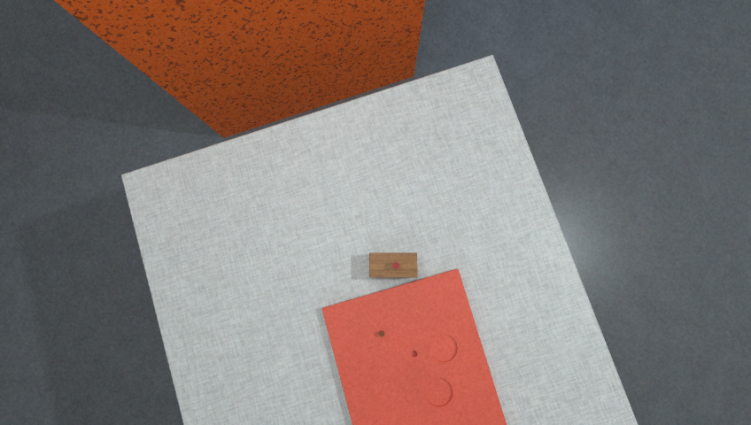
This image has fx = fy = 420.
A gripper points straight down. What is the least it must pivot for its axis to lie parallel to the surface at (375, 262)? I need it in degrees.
90
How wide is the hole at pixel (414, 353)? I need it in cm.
0.8
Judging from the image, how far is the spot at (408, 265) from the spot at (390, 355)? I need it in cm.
12.2
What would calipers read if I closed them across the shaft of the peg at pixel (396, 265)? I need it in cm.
0.9
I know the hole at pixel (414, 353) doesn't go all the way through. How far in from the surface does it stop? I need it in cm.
0.5
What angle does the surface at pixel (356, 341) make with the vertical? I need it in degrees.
90
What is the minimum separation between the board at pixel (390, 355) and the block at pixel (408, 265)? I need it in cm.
0.5
